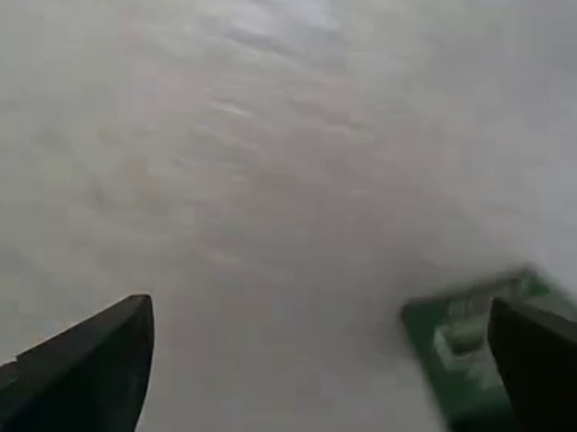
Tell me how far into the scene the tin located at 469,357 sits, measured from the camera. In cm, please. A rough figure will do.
Maybe 19 cm.

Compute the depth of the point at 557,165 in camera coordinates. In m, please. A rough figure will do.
I'd estimate 0.20 m.

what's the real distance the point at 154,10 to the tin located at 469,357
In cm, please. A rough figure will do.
Best guess: 17 cm.

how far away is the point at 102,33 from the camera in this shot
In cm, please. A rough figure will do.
19 cm, roughly.

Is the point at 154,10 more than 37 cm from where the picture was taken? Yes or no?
No

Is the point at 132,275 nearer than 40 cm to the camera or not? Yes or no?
Yes

